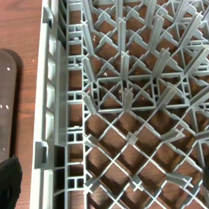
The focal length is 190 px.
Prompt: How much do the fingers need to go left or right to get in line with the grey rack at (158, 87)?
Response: 7.8 cm right.

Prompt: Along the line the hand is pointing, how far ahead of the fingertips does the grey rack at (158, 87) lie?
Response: 22.0 cm.

